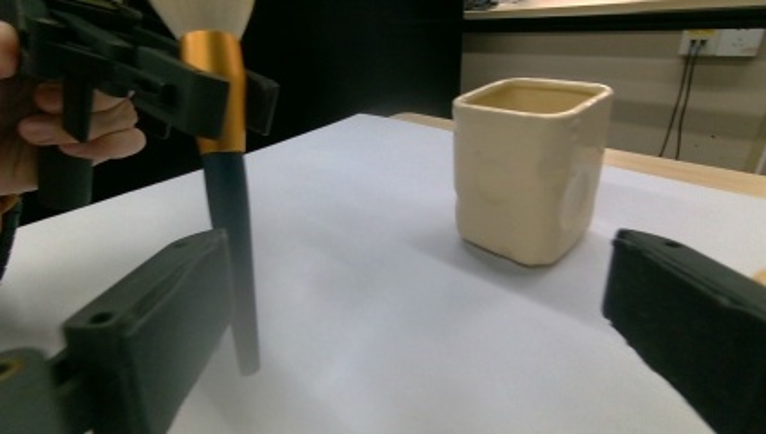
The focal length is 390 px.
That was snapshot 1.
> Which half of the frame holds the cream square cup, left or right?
right
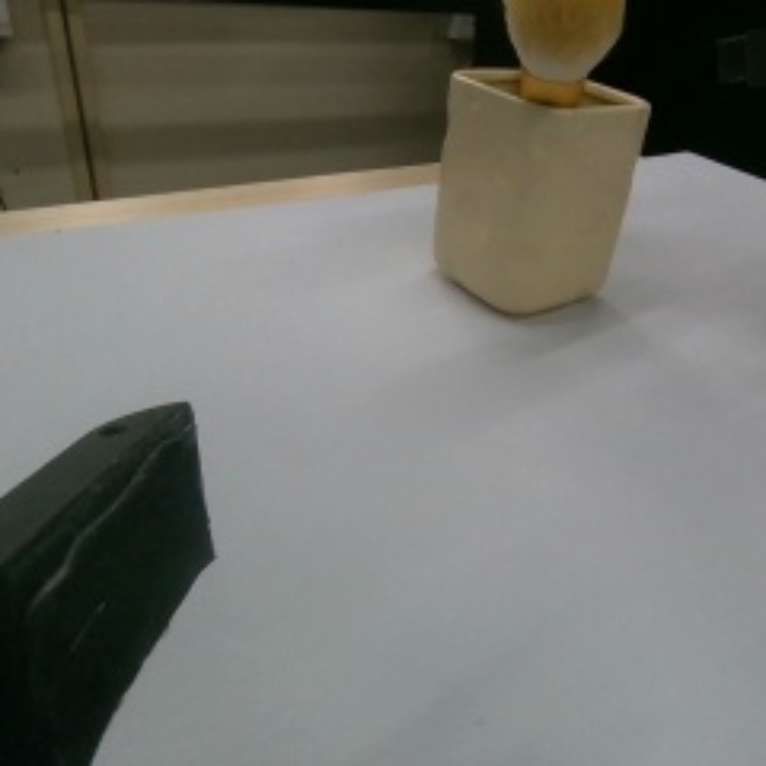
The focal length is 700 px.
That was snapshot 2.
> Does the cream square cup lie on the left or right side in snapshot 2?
right
